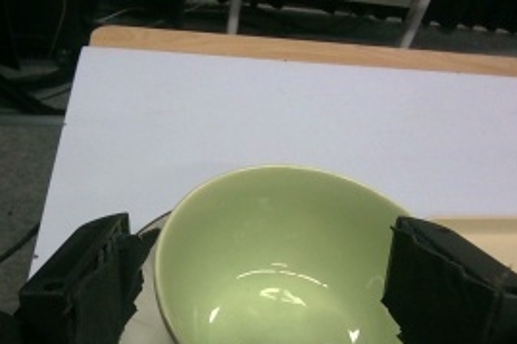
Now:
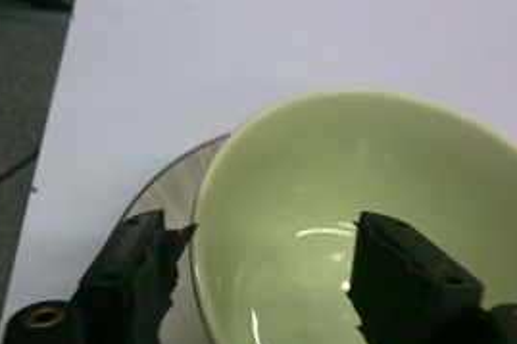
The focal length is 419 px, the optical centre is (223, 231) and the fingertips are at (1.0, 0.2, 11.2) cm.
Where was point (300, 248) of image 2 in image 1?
[250, 288]
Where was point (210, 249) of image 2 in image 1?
[174, 283]
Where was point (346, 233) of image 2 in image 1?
[285, 272]
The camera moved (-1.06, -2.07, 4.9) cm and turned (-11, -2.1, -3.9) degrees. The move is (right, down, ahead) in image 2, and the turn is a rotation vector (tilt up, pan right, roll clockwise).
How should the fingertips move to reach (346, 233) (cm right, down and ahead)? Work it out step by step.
Match in image 1: (285, 272)
Lens distortion: small
Without the rotation = (285, 272) rotated by (11, 2.1, 3.9) degrees = (301, 196)
Shift in x = 301 - 346 = -45 px
Pixels from centre = 301 - 223 = 78 px
Depth = (focal length × move right - pixels from centre × move ahead) / shift = (419 × (-1.06) - 78 × 4.9) / (-45) = (-444.14 - 382.2) / (-45) = -826.34 / (-45) = 18.4 cm
Right of the camera = (x - centre x) × depth / focal length = (346 - 223) × 18.4 / 419 = 5.4 cm
Down from the camera = (y - centre y) × depth / focal length = (233 - 231) × 18.4 / 419 = 0.1 cm
From the fingertips = (right, down, depth) - fingertips = (5.4, 0.1, 18.4) - (1.0, 0.2, 11.2) = (4.4, -0.1, 7.2) cm
Between the fingers? no
